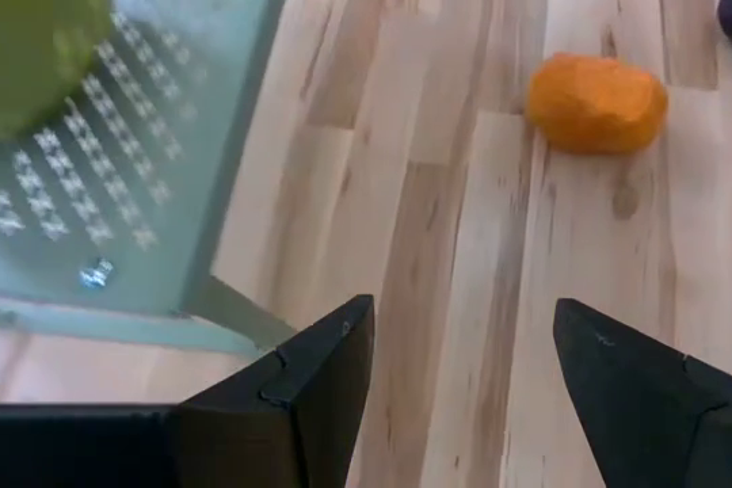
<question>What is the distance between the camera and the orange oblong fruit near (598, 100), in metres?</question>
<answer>About 0.27 metres.</answer>
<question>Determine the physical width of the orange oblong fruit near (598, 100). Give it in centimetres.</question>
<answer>About 6 centimetres.</answer>
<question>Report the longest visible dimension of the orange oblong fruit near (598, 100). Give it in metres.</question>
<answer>About 0.09 metres.</answer>
